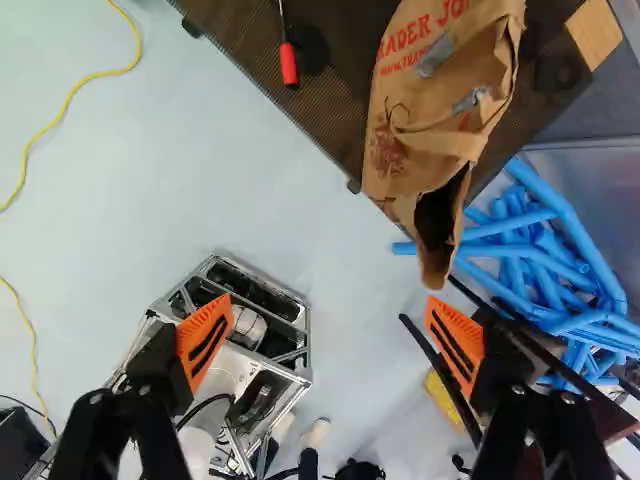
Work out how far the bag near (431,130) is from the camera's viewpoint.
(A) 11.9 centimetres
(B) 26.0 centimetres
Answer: B
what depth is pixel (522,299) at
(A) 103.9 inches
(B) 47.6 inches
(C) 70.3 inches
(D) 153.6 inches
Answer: B
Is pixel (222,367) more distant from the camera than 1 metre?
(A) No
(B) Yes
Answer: A
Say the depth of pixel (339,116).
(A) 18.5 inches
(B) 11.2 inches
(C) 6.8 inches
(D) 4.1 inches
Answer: A
